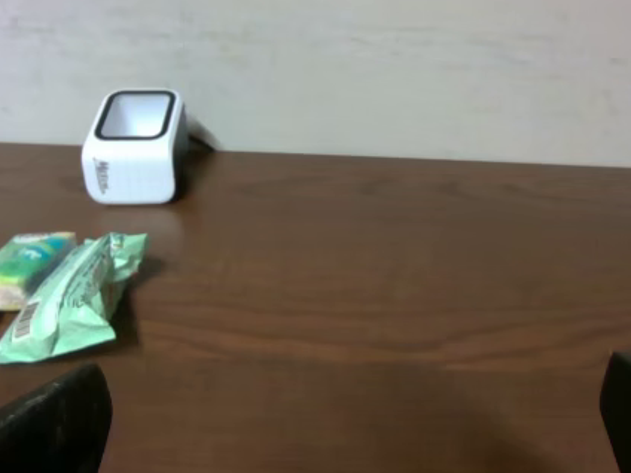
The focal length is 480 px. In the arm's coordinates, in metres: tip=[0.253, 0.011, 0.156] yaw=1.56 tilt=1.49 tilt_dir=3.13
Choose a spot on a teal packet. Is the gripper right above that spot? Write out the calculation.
Teal packet: at (61, 322)
Going straight down, the gripper lands: below the image
Offset right in the image ≈ -0.177 m
Offset up in the image ≈ 0.164 m
Image right, in the arm's axes = (cos(yaw), sin(yaw)) = (cos(1.56), sin(1.56)) = (0.011, 1.000)
Image up, in the arm's axes = (-sin(yaw), cos(yaw)) = (-1.000, 0.011)
Move = offset right × image right + offset up × image up = -0.177 × (0.011, 1.000) + 0.164 × (-1.000, 0.011) = (-0.166, -0.175) m
Goal = tip + move = (0.253, 0.011) + (-0.166, -0.175) = (0.087, -0.164) m
Length of the move = √((-0.166)² + (-0.175)²) = 0.241 m
Lined up (within 0.02 m)? 0.241 ≥ 0.02, so no
